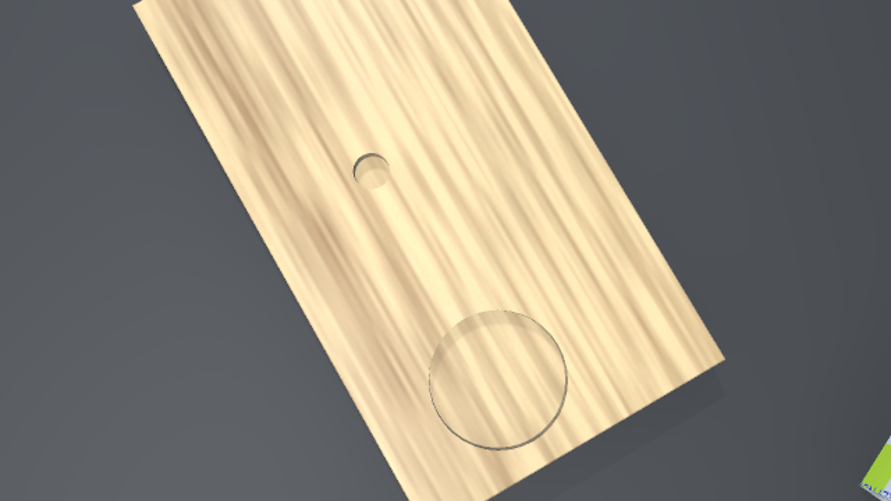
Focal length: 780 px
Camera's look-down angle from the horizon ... 85°
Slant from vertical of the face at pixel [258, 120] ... 90°
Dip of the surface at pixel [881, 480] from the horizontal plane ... 90°
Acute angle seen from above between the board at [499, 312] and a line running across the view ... 60°
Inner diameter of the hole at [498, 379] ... 5 cm
